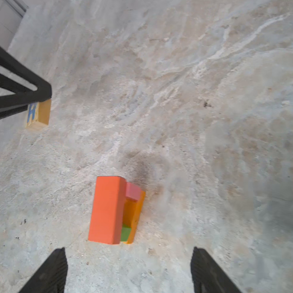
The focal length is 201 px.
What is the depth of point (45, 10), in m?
0.56
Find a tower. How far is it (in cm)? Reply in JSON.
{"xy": [107, 210], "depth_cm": 19.7}
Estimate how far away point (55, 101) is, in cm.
39.7
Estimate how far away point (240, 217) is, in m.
0.19
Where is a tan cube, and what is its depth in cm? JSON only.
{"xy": [39, 113], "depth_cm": 21.4}
